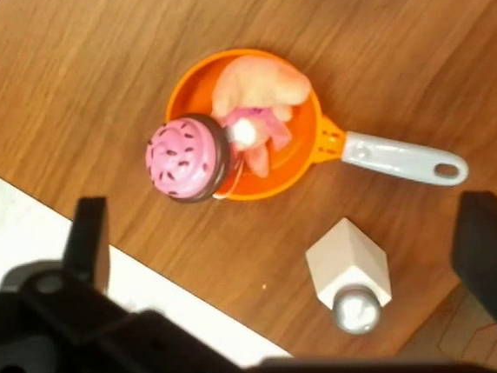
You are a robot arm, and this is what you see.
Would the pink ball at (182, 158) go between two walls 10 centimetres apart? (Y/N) Y
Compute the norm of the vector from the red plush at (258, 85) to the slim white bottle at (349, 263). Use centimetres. 11.0 centimetres
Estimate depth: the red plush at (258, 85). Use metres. 0.337 metres
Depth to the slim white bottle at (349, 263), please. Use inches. 13.8 inches
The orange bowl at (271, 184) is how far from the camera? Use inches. 14.7 inches
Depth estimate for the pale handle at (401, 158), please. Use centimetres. 34.0 centimetres
